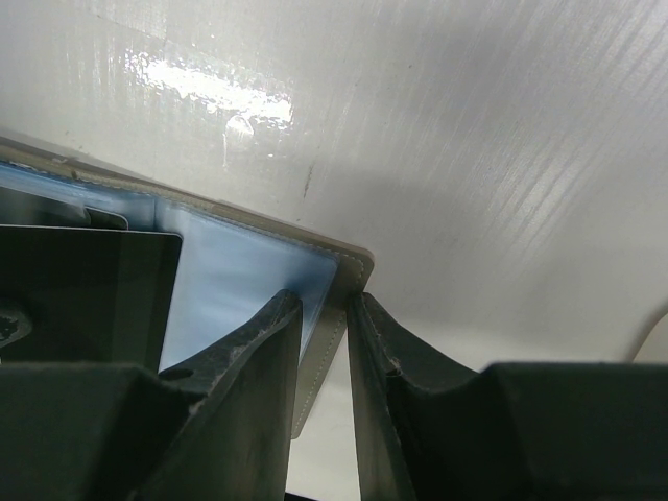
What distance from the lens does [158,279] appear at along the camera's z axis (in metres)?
0.15

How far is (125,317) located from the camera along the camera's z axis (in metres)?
0.15

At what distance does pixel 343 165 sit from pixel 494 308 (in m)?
0.08

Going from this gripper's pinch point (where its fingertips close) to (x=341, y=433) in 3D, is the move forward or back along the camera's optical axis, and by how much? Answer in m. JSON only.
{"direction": "forward", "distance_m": 0.051}

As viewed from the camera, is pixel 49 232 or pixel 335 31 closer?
pixel 335 31

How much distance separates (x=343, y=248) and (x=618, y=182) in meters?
0.09

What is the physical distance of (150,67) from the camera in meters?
0.11

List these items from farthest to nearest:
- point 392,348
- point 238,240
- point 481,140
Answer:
point 238,240 > point 481,140 > point 392,348

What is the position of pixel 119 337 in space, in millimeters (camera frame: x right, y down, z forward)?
(-82, 35, 158)

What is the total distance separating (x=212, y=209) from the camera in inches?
5.39

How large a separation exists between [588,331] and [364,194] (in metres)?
0.10

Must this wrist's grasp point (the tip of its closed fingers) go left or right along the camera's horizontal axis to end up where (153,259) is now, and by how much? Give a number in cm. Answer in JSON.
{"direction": "left", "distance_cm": 6.0}

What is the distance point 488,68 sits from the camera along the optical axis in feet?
0.35

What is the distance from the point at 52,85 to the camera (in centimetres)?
11.9

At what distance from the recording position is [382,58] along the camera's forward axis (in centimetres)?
10.8

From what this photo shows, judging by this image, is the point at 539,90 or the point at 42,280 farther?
the point at 42,280

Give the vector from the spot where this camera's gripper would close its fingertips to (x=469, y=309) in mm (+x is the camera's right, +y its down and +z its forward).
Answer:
(53, 4, 2)

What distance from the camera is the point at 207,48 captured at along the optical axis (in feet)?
0.36

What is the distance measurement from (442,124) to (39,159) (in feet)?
0.42

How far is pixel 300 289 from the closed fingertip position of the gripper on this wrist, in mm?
9

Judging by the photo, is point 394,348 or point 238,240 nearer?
point 394,348

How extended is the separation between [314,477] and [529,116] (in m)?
0.21

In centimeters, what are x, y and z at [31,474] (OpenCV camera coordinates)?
(-2.1, 1.6, 2.9)

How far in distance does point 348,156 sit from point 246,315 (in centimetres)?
7.4

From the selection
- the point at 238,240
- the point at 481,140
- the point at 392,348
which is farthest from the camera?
the point at 238,240

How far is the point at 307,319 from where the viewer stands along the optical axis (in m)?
0.16

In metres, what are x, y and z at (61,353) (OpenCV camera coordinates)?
(-0.100, 0.039, 0.150)
